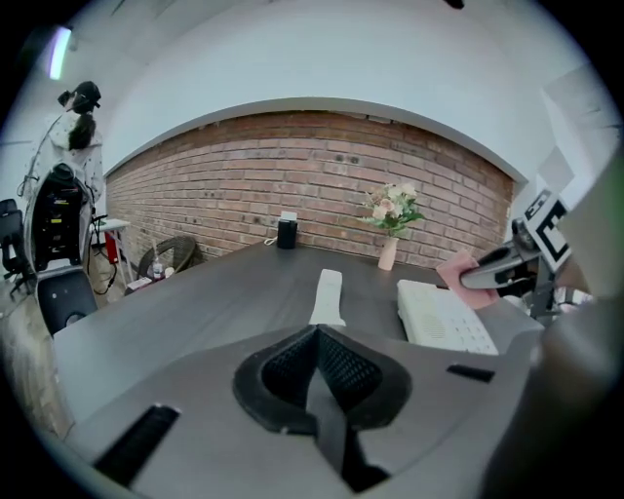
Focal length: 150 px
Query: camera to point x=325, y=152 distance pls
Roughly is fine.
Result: About 62 centimeters.
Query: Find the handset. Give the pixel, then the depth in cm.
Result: x=330, y=296, 27 centimeters
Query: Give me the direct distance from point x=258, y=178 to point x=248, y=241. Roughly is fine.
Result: About 35 centimeters.
